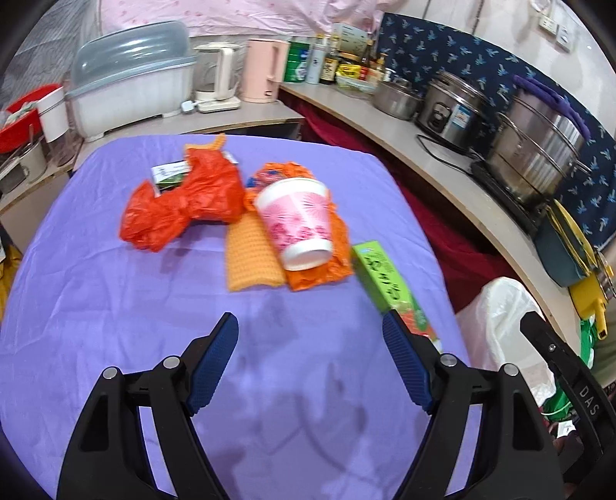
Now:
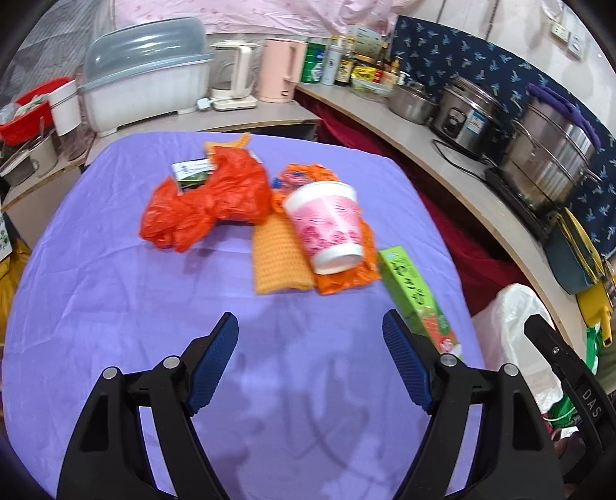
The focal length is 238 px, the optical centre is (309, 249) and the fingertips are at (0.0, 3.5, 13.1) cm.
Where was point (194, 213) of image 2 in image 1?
[169, 214]
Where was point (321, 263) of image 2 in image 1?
[289, 259]
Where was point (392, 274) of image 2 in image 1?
[366, 269]
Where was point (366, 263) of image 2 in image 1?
[338, 258]
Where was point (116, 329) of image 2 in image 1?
[99, 327]
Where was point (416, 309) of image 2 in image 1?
[391, 304]
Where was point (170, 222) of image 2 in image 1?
[147, 223]
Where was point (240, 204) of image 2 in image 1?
[211, 204]
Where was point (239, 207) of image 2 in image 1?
[211, 207]
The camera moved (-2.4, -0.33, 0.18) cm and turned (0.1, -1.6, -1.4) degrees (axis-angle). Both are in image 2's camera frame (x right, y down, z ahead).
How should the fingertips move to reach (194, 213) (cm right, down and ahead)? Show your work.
Match in image 1: (169, 214)
Lens distortion: too large to triangulate
Depth by eye ≈ 22.2 cm
Right of the camera ≈ -11.7 cm
Down from the camera ≈ -3.7 cm
From the fingertips = (right, down, depth) - fingertips = (-11.7, -3.7, 22.2) - (0.0, 3.5, 13.1) = (-11.7, -7.2, 9.1) cm
Between the fingers? no
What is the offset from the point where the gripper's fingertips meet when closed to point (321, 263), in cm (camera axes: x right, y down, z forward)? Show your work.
Match in image 1: (289, 259)
Lens distortion: small
Without the rotation = (289, 259) rotated by (-0.1, 1.6, 1.4) degrees = (295, 259)
Shift in x = 295 - 321 = -26 px
Pixels from centre = 295 - 309 = -14 px
Depth = (focal length · move right - pixels from centre · move ahead) / shift = (238 · (-2.4) - (-14) · 0.18) / (-26) = (-571.2 - (-2.52)) / (-26) = -568.68 / (-26) = 21.9 cm
Right of the camera = (x - centre x) · depth / focal length = (321 - 309) · 21.9 / 238 = 1.1 cm
Down from the camera = (y - centre y) · depth / focal length = (263 - 249) · 21.9 / 238 = 1.3 cm
From the fingertips = (right, down, depth) - fingertips = (1.1, 1.3, 21.9) - (0.0, 3.5, 13.1) = (1.1, -2.2, 8.8) cm
Between the fingers? no
